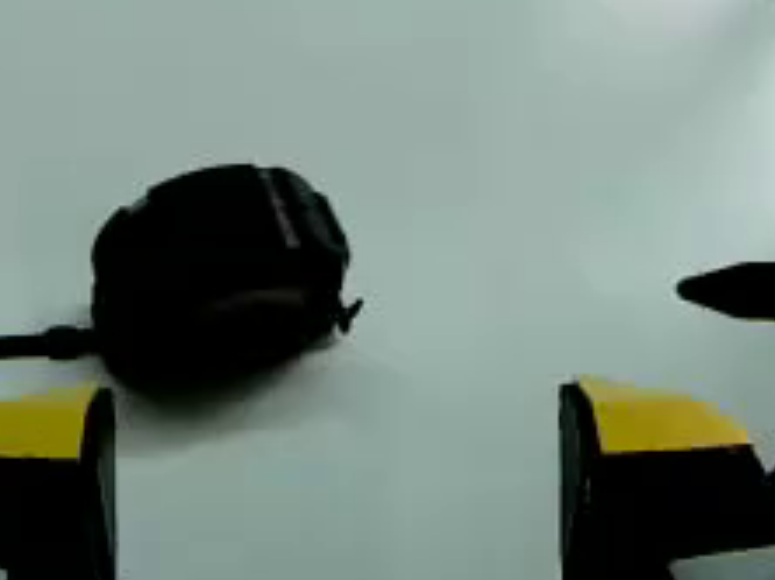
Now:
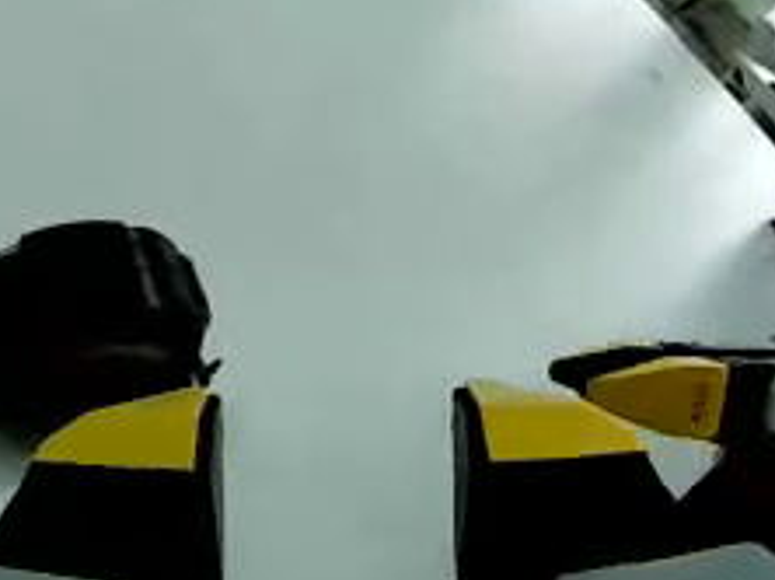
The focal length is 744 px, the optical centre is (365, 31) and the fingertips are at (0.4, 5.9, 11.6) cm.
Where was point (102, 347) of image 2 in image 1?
[241, 295]
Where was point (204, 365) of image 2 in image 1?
[344, 307]
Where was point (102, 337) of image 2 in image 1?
[241, 284]
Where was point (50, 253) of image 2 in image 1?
[180, 203]
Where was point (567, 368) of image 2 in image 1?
[696, 286]
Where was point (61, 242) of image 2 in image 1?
[190, 191]
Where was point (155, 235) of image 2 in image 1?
[289, 175]
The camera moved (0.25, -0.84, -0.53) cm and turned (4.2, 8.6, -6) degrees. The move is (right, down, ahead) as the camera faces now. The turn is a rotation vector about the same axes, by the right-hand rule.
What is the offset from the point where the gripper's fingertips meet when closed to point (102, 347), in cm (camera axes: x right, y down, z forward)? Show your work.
In image 1: (241, 295)
Lens distortion: too large to triangulate
Estimated depth ≈ 21.2 cm
Right of the camera ≈ -8.4 cm
Down from the camera ≈ 10.1 cm
Offset = (right, down, depth) − fingertips = (-8.4, 10.1, 21.2) − (0.4, 5.9, 11.6) = (-8.8, 4.2, 9.6) cm
Between the fingers? no
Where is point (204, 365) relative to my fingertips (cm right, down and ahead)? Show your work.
In image 1: (344, 307)
Lens distortion: too large to triangulate
Estimated depth ≈ 30.0 cm
Right of the camera ≈ -7.1 cm
Down from the camera ≈ 14.7 cm
Offset = (right, down, depth) − fingertips = (-7.1, 14.7, 30.0) − (0.4, 5.9, 11.6) = (-7.5, 8.8, 18.4) cm
Between the fingers? no
